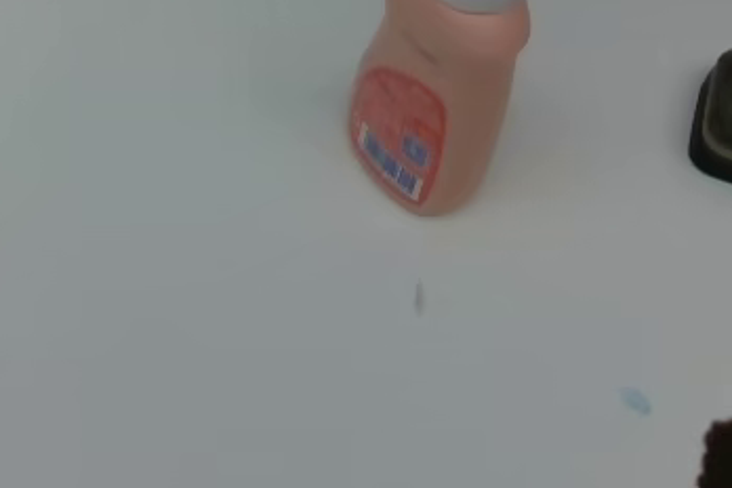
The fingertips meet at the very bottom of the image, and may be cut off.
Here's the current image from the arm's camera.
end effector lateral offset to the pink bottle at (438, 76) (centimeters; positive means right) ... +5.8
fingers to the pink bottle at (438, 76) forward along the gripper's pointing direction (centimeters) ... 24.3
